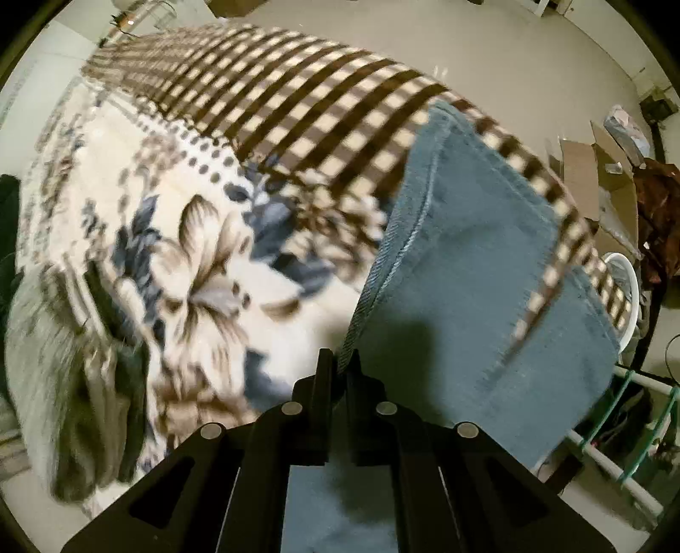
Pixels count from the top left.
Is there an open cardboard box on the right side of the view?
Yes, an open cardboard box is on the right.
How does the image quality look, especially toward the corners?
Slightly soft, with dark, wide-angle corners.
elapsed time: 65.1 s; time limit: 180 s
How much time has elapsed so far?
So far, 65.1 s have elapsed.
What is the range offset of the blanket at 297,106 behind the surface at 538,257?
0.8 inches
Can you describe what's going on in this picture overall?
A black two-fingered gripper is reaching down to a piece of blue denim lying on a bed-like surface with a floral and checked cover. A fuzzy grey-olive cloth sits off to the left, and a pale floor with an open cardboard box and other clutter is visible around the edges.
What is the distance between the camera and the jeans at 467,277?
4.4 inches
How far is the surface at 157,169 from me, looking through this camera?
5.5 inches
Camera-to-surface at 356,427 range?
2.5 inches
